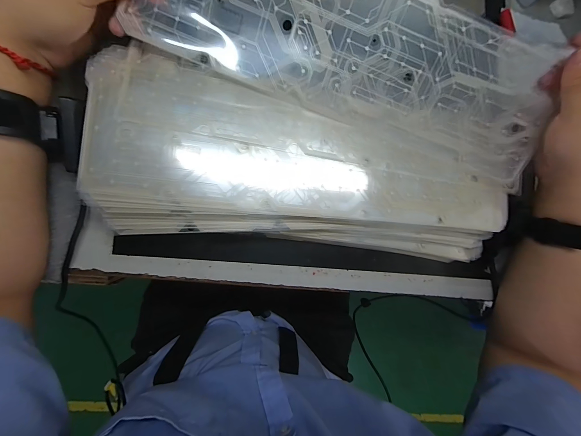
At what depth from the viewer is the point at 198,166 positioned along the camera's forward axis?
24.8cm

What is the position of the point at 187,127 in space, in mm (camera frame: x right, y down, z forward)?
(-98, -87, 249)

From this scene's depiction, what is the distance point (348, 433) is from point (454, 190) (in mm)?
266

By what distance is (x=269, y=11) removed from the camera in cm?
23.5

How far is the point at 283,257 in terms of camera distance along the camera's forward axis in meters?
0.31

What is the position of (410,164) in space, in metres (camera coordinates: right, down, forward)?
(0.130, -0.057, 0.282)

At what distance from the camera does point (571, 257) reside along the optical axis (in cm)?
27.2

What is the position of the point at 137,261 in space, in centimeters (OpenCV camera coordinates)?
(-17.0, 4.8, 29.0)

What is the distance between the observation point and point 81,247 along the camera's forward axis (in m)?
0.28

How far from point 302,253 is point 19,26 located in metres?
0.31

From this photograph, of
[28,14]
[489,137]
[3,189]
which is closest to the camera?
[28,14]

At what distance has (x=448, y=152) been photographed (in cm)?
28.2

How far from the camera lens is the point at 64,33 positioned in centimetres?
21.5

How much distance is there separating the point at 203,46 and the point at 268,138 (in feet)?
0.33

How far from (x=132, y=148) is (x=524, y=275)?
451mm

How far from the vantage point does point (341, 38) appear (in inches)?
9.57

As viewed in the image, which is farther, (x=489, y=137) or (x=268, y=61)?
(x=489, y=137)

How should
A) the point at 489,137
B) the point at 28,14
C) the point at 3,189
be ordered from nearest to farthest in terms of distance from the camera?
1. the point at 28,14
2. the point at 3,189
3. the point at 489,137

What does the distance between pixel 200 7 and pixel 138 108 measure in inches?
4.19

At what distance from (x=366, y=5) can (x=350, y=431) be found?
0.39 metres

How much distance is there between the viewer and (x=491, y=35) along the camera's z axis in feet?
0.79

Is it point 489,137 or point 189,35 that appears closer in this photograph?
point 189,35
